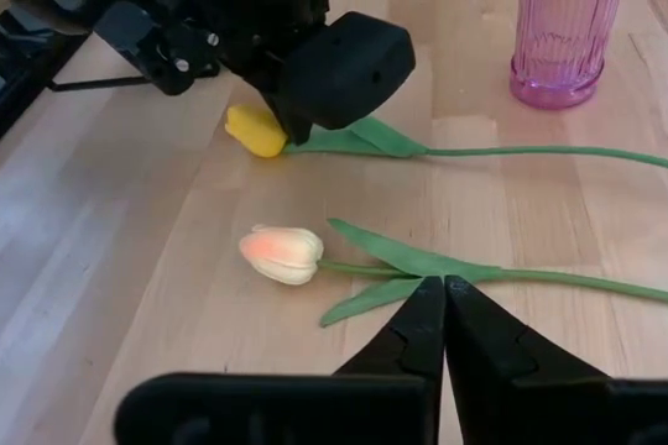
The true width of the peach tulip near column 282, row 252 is 32 millimeters.
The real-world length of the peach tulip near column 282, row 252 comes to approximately 48 millimeters.
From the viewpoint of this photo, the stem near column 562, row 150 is 270 millimeters away.
